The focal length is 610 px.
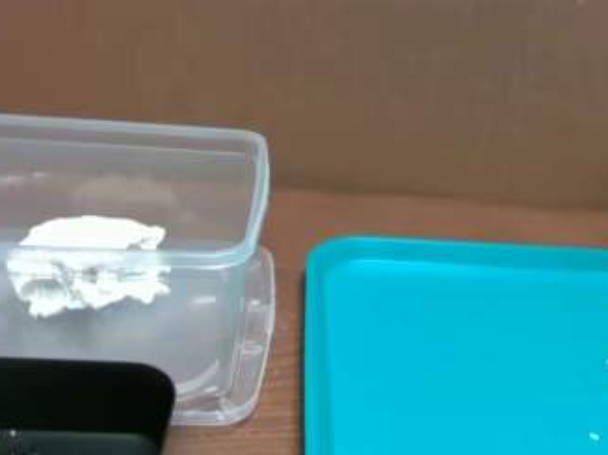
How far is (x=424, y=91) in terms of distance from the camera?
0.58 m

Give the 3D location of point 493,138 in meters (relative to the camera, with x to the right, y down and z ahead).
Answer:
(0.188, -0.088, 0.594)

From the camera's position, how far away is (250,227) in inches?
12.34

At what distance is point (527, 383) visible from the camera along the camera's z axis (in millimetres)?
365

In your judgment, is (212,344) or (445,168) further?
(445,168)

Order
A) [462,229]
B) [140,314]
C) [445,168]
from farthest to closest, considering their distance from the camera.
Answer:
[445,168] → [462,229] → [140,314]

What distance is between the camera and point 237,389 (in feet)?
1.14

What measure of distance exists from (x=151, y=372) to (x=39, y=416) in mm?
67

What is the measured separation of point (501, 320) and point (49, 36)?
1.522 ft

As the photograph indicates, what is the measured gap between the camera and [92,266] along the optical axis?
0.920 ft

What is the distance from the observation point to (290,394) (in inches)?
13.82

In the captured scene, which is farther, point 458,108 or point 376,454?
point 458,108

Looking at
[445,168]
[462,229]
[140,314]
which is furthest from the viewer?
[445,168]

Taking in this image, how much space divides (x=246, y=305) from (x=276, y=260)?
0.257ft

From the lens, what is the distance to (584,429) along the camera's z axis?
0.33 metres

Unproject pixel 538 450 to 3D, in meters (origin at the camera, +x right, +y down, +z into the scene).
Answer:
(0.127, 0.121, 0.315)

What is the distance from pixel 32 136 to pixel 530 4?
425 millimetres

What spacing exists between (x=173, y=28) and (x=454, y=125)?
0.28m

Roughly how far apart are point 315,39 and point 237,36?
0.231ft

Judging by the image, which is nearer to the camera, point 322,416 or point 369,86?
point 322,416

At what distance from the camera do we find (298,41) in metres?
0.56

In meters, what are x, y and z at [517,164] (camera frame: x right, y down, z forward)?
(0.217, -0.064, 0.606)

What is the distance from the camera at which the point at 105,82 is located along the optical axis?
0.58 metres
